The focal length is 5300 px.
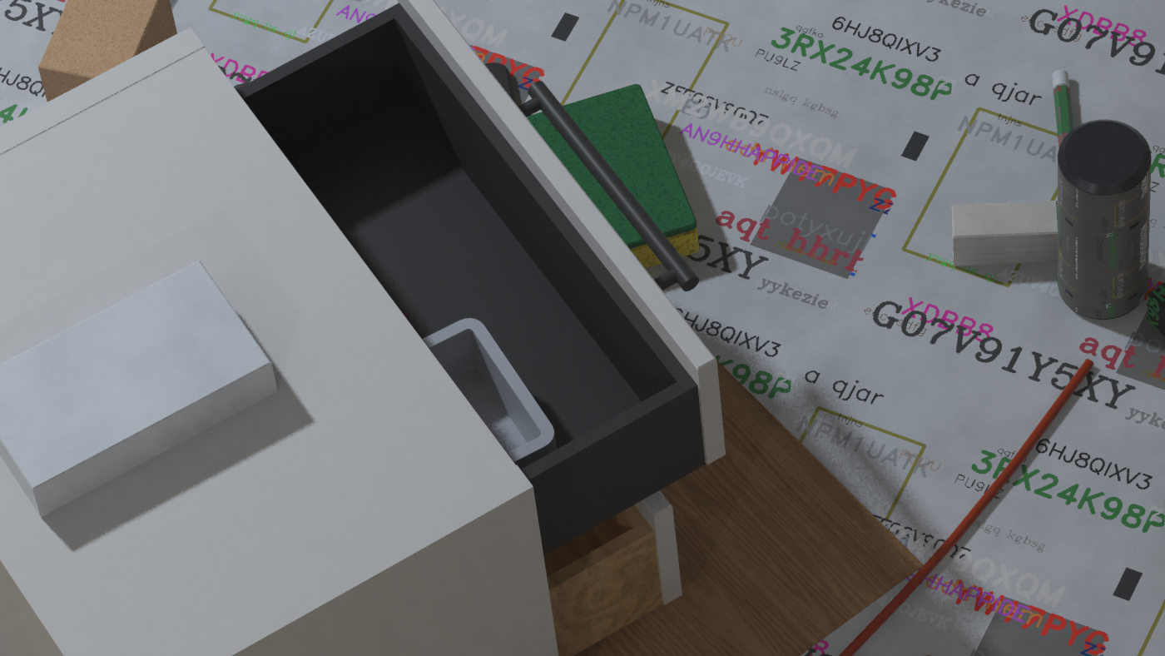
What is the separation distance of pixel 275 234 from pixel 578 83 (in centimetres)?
40.1

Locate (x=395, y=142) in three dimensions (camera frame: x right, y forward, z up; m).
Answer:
(-0.108, 3.056, 0.107)

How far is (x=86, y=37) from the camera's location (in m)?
3.164

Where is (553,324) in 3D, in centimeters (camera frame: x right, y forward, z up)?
(-1.6, 297.6, 0.2)

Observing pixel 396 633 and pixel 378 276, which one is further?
pixel 378 276

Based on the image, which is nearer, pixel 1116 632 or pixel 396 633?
pixel 396 633

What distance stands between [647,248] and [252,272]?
345mm

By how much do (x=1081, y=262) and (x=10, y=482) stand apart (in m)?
0.657

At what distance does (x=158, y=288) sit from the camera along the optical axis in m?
2.838

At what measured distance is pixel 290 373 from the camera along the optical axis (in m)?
2.835

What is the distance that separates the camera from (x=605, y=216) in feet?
10.315

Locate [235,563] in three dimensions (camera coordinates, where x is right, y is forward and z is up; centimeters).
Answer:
(-18.1, 277.0, -12.3)

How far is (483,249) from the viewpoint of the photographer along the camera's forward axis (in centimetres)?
300.9

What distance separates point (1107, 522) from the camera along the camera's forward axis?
3.035m

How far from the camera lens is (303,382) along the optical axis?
2831mm

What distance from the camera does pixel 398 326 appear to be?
2847mm

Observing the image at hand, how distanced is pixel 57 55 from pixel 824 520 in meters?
0.539

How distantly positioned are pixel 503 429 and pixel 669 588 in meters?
0.142

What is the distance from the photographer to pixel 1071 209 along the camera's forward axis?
3.031 m

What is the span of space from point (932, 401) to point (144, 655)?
568 mm
